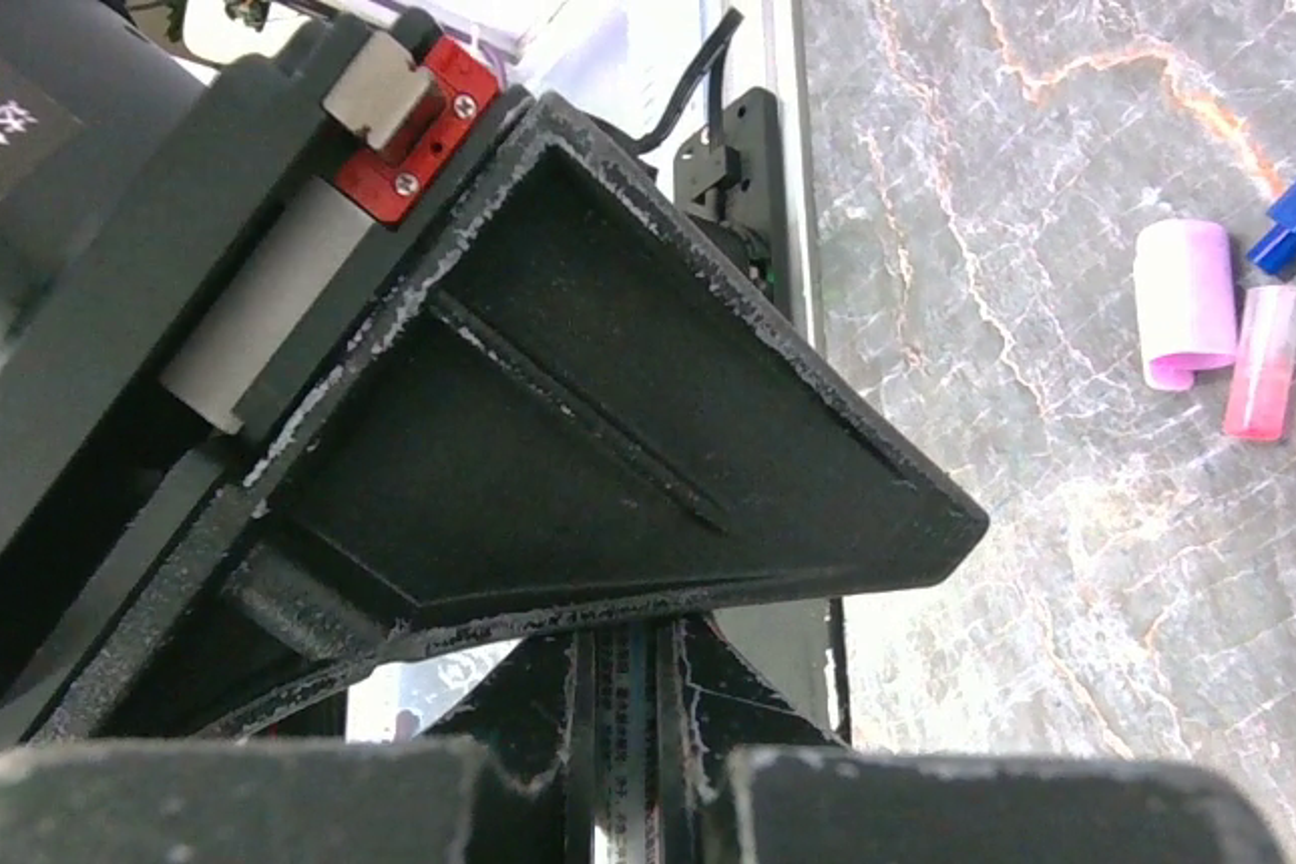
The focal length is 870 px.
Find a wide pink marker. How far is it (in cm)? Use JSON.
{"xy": [1270, 330], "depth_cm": 22.2}
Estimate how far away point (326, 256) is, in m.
0.089
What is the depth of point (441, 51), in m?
0.084
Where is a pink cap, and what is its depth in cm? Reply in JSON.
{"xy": [1182, 270], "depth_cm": 23.3}
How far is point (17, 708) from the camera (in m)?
0.095
